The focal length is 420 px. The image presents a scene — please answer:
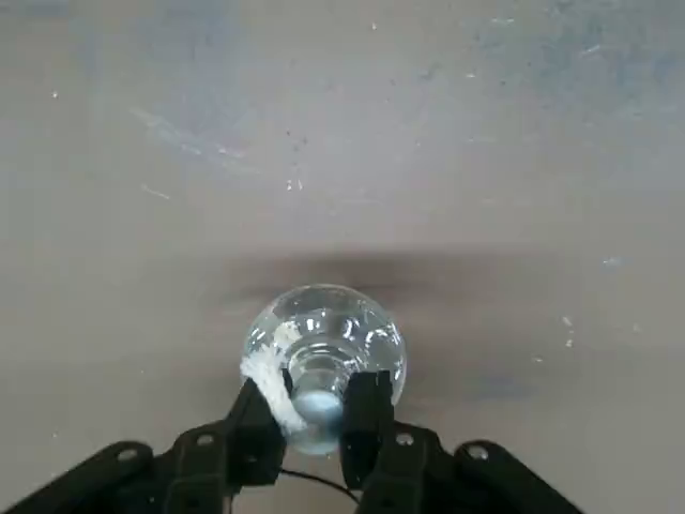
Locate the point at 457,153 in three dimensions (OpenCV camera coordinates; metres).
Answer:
(0.061, -0.059, 0.225)

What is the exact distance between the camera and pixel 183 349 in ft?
0.789

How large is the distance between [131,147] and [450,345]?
210 millimetres

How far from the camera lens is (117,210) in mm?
230

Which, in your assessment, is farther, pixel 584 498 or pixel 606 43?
pixel 584 498

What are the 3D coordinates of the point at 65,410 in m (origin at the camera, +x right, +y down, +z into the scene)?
(-0.168, 0.090, 0.246)

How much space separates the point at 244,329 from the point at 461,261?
0.129m

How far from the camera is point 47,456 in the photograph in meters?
0.250

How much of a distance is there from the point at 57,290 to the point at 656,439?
1.193ft

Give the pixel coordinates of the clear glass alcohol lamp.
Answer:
[369,327]

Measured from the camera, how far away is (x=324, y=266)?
23.3cm

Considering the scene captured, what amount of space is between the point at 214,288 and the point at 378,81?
0.476 feet

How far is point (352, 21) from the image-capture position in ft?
0.710

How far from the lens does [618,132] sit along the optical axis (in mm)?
223

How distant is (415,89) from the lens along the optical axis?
0.221 metres

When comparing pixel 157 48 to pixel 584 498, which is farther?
pixel 584 498

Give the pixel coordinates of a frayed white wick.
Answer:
(269,383)

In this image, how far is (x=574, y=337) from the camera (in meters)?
0.238
